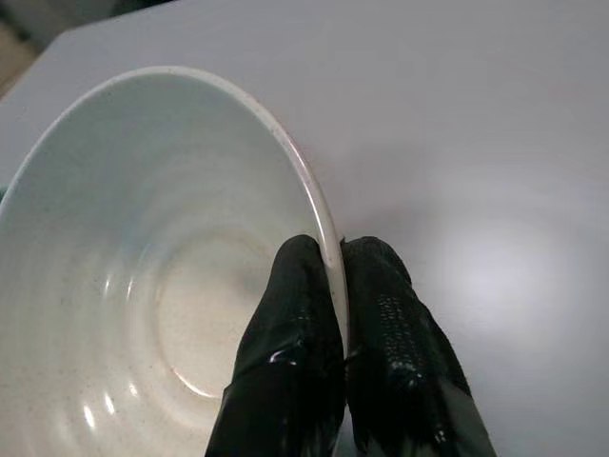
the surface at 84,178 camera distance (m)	0.149
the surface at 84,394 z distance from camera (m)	0.154
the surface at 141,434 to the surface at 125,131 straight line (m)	0.113
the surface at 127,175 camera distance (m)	0.149
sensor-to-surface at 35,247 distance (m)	0.154
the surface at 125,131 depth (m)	0.137
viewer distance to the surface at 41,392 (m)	0.152
